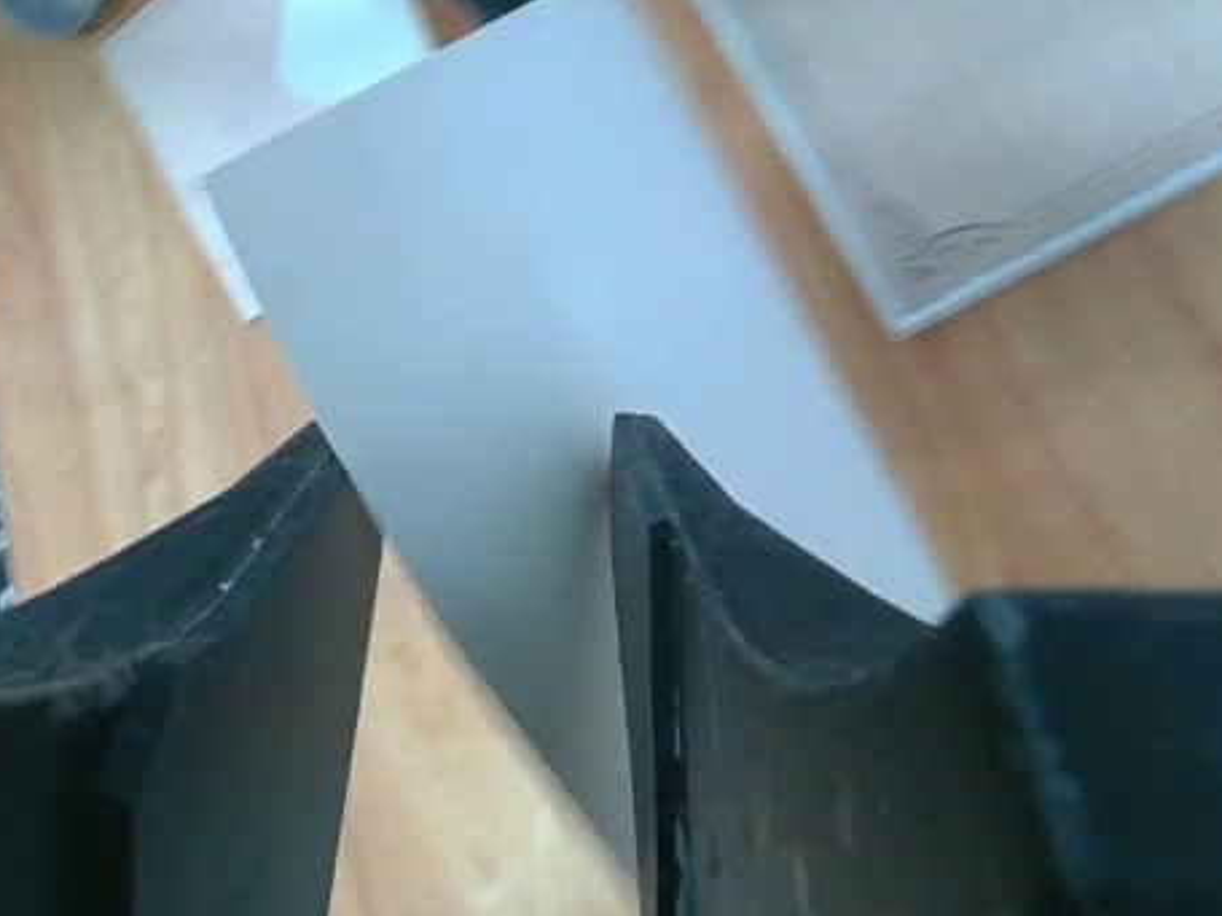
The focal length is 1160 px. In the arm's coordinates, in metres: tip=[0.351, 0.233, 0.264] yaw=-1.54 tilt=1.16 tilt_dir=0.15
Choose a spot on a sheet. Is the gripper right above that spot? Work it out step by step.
Sheet: at (541, 272)
Spot straight below the gripper: (493, 431)
Gap right in the image ≈ 0.006 m
Gap up in the image ≈ 0.022 m
Image right, in the arm's axes = (cos(yaw), sin(yaw)) = (cos(-1.54), sin(-1.54)) = (0.031, -1.000)
Image up, in the arm's axes = (-sin(yaw), cos(yaw)) = (1.000, 0.031)
Move = gap right * image right + gap up * image up = 0.006 * (0.031, -1.000) + 0.022 * (1.000, 0.031) = (0.022, -0.005) m
Target = tip + move = (0.351, 0.233) + (0.022, -0.005) = (0.373, 0.228) m
Distance to move = sqrt(0.022^2 + (-0.005)^2) = 0.023 m
Lined up (within 0.02 m)? 0.023 >= 0.02, so no
